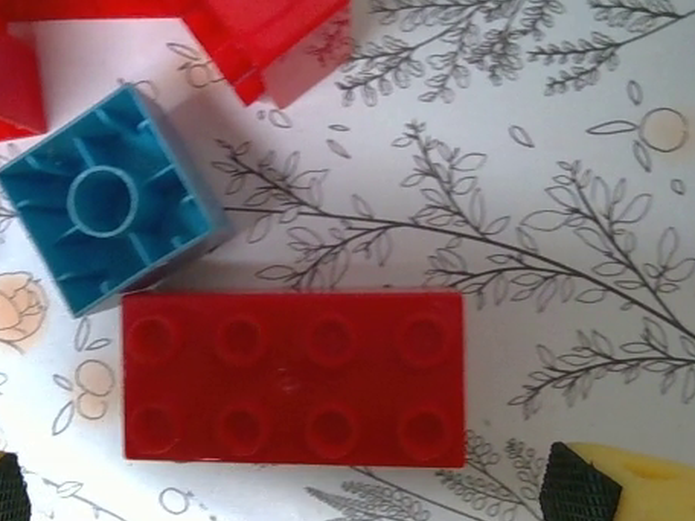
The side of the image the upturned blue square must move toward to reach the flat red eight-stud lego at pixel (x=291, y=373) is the right.
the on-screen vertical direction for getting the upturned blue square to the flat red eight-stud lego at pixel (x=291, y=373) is down
